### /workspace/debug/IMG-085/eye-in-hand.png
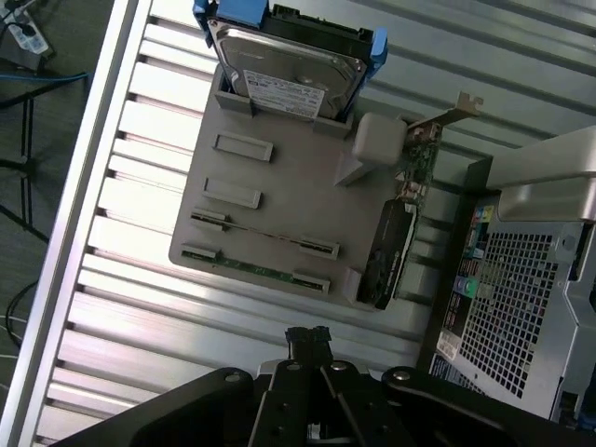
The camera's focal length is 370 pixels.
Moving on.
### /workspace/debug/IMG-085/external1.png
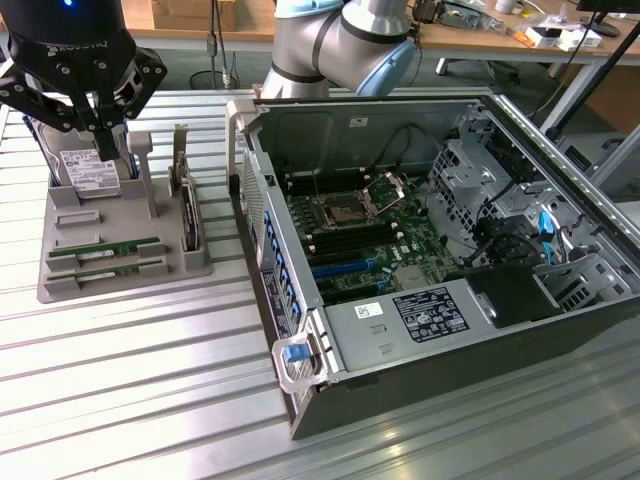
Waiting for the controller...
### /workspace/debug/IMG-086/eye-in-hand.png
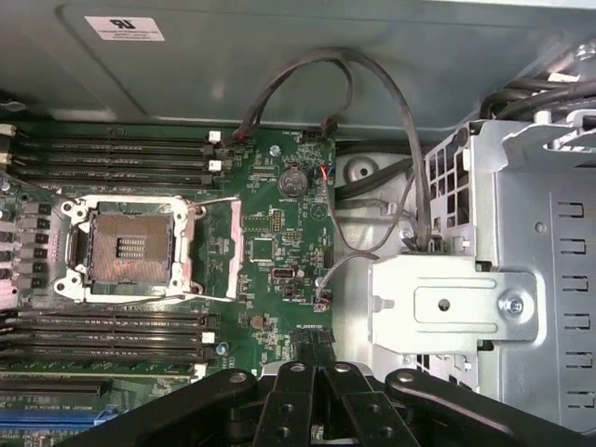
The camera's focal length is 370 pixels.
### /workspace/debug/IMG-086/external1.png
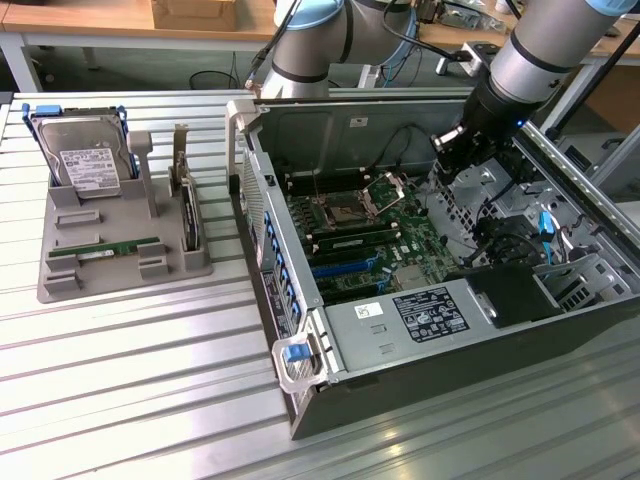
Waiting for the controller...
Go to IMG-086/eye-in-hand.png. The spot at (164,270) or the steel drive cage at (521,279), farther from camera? Between the spot at (164,270) and the steel drive cage at (521,279), the more distant from the lens is the spot at (164,270).
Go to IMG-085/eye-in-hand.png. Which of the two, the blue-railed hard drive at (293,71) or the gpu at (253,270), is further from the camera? Between the blue-railed hard drive at (293,71) and the gpu at (253,270), the more distant from the lens is the gpu.
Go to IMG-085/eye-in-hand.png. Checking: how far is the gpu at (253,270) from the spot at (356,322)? The spot at (356,322) lies at a distance from the gpu at (253,270) of about 12.0 cm.
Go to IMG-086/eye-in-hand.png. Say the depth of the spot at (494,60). The spot at (494,60) lies at roughly 18.4 cm from the camera.
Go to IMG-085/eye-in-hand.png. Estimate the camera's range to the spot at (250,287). The distance from the camera to the spot at (250,287) comes out to 37.3 cm.
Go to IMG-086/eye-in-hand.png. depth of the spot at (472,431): The distance from the camera to the spot at (472,431) is 8.5 cm.
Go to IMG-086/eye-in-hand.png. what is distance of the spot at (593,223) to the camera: The spot at (593,223) lies at roughly 19.3 cm from the camera.
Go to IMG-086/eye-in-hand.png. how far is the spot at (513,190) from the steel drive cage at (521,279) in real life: Measured in 3D, the distance from the steel drive cage at (521,279) to the spot at (513,190) is 4.7 cm.
